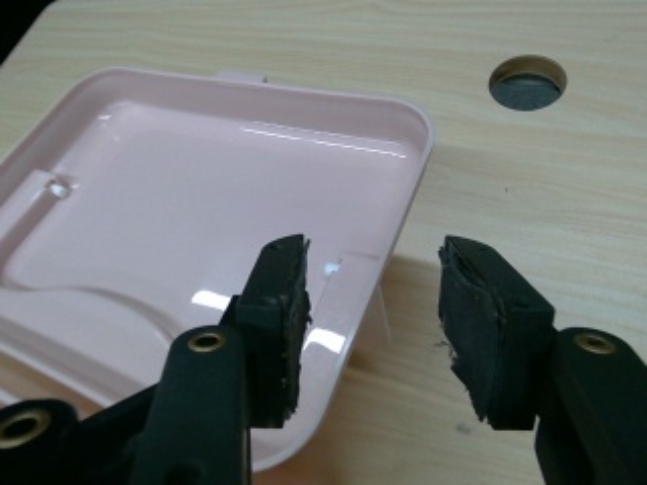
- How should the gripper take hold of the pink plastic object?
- Close the jaws gently on its thin raised edge so the plastic doesn't crack or slip.
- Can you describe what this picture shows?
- A black two-fingered gripper with worn pads is held over a shallow, glossy pink plastic piece on a light wood-grain surface with a round hole in it.
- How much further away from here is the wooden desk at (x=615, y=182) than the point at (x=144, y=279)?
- 4.2 centimeters
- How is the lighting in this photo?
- Rather dim, with some bright reflections
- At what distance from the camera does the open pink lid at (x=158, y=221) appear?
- 22.1 centimeters
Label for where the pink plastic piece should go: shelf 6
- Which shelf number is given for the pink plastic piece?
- The pink plastic piece should go on shelf 6.
